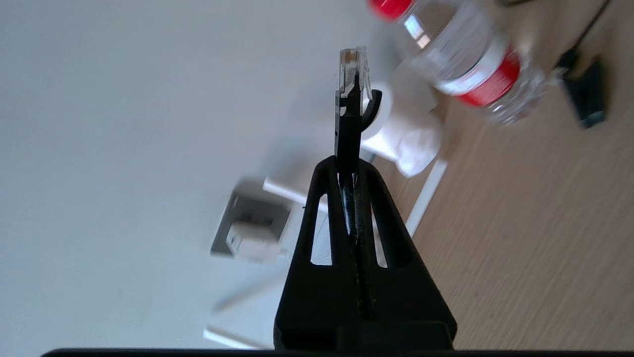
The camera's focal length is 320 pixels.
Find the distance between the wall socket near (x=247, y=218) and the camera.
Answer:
roughly 42.2 cm
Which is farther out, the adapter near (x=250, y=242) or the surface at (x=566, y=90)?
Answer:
the adapter near (x=250, y=242)
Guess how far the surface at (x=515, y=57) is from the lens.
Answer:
roughly 28.1 cm
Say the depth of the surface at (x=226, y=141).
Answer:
roughly 38.1 cm
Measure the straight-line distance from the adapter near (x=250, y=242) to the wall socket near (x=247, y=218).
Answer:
roughly 4.1 cm
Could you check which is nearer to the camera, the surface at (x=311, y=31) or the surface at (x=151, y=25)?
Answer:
the surface at (x=151, y=25)
